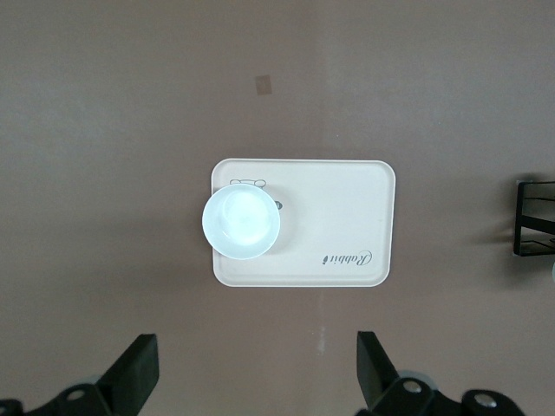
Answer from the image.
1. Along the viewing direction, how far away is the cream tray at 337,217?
Around 57.4 centimetres
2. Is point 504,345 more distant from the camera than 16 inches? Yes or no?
Yes
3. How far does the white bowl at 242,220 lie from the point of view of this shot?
Around 55.2 centimetres
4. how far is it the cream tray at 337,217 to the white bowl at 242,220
Around 16.2 centimetres
